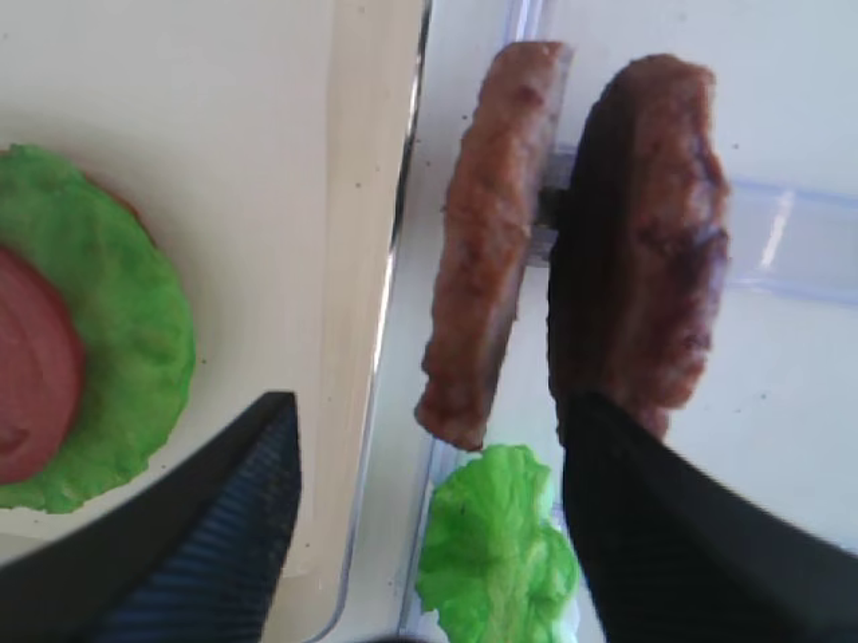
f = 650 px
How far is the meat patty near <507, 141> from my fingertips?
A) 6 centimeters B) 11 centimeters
A

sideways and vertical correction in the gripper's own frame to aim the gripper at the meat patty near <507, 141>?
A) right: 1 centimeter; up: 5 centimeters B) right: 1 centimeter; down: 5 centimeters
A

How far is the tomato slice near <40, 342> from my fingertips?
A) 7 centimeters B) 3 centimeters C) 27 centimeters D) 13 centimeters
D

